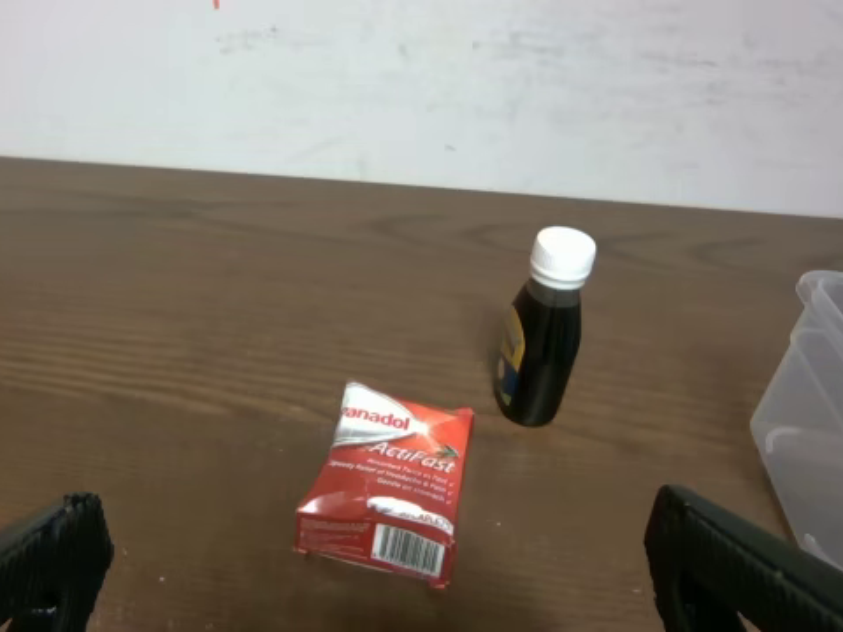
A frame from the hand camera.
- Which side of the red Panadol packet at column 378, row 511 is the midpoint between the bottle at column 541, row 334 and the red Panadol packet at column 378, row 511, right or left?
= right
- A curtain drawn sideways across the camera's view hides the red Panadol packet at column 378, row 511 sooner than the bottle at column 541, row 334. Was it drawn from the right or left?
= left
